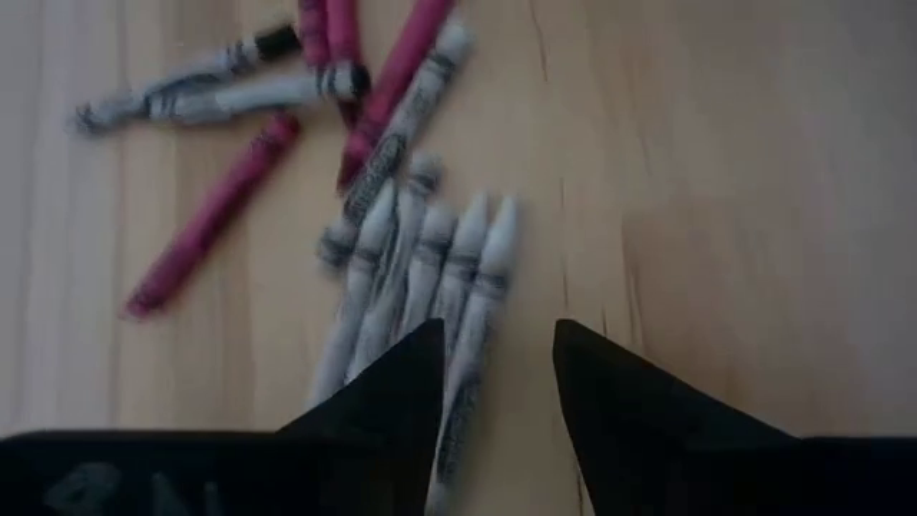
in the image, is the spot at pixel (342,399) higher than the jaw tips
No.
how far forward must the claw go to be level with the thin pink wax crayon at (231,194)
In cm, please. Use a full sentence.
To be level with the thin pink wax crayon at (231,194), the gripper must still advance 4.4 centimetres.
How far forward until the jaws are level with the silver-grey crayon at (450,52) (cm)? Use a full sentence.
In the gripper's forward direction, the gap from the tips to the silver-grey crayon at (450,52) measures 4.8 centimetres.
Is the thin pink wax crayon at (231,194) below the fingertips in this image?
No.
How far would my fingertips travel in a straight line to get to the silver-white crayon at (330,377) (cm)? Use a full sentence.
The silver-white crayon at (330,377) is located 5.0 centimetres from the end effector's fingertips.
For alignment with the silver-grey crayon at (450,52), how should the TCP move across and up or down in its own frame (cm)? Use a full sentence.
Aligning the claw with the silver-grey crayon at (450,52) in the end effector's frame takes 1.3 centimetres to the left and 6.6 centimetres up.
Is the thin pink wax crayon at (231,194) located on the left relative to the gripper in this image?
Yes
